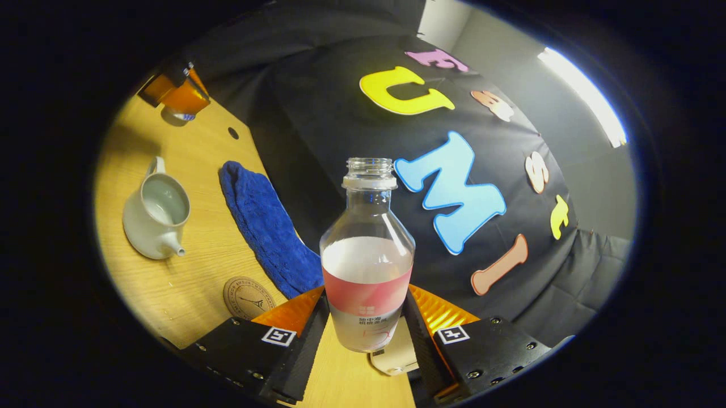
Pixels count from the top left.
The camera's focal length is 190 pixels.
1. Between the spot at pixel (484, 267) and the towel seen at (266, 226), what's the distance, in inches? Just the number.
21.7
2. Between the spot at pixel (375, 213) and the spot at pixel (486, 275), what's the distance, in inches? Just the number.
20.3
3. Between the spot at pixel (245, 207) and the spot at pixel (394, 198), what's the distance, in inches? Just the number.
12.7
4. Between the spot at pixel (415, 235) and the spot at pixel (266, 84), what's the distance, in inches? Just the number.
31.0
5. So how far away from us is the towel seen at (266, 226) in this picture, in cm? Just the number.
29.2
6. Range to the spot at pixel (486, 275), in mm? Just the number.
406
